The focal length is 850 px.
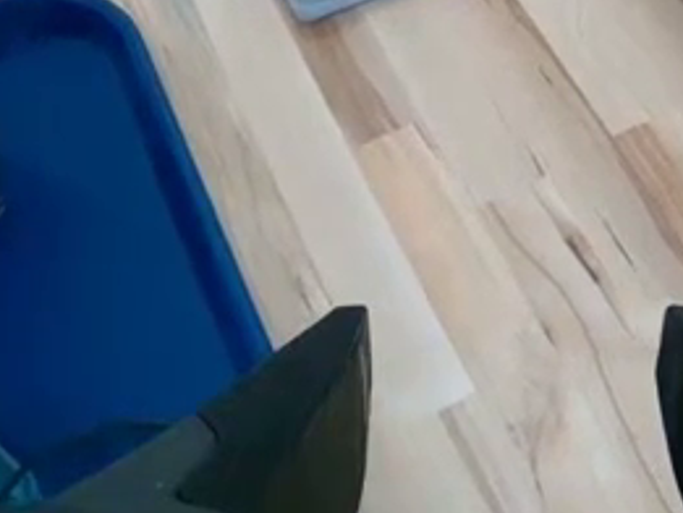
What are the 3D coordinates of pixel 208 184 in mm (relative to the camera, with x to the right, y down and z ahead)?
(-71, -40, 470)

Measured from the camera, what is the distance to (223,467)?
0.069m

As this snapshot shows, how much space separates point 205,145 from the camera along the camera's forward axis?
0.481 metres

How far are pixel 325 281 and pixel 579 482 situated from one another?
6.17 inches

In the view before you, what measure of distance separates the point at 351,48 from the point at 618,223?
184 millimetres

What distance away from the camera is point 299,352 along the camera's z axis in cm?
9.4

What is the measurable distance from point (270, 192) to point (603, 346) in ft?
0.625

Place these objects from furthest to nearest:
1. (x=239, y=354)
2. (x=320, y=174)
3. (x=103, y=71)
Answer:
(x=103, y=71)
(x=320, y=174)
(x=239, y=354)

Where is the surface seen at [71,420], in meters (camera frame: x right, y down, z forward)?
(-0.127, 0.077, 0.427)

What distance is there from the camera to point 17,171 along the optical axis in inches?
19.25

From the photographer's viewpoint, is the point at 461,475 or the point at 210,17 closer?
the point at 461,475

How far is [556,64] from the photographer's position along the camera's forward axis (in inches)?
18.70

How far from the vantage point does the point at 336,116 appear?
0.477 metres

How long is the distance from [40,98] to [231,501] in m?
0.486

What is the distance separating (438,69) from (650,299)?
0.176 meters

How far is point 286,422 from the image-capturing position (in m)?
0.076

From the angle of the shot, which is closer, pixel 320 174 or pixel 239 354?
pixel 239 354

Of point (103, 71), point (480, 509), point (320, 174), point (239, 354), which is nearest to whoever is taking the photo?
point (480, 509)

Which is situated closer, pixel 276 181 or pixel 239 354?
pixel 239 354

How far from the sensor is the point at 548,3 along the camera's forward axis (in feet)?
1.616

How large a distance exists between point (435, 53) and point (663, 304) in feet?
0.630

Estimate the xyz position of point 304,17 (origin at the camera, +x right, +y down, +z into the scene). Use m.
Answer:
(-0.021, -0.141, 0.499)

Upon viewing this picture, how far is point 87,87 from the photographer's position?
508mm
